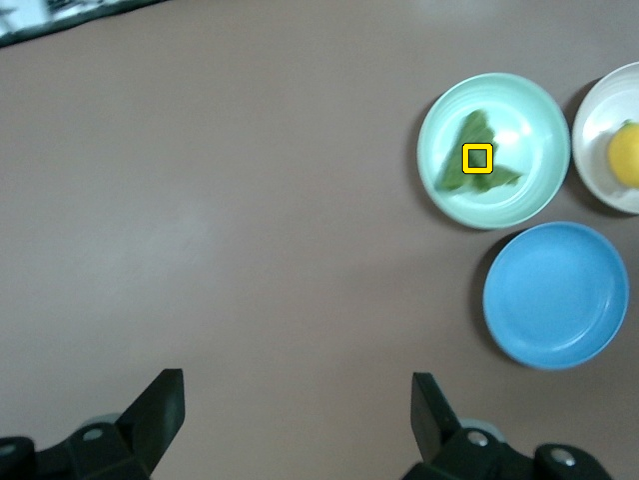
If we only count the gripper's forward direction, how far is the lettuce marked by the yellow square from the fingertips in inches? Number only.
13.7
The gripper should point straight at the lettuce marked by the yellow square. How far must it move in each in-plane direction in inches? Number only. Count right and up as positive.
[8.2, 5.6]
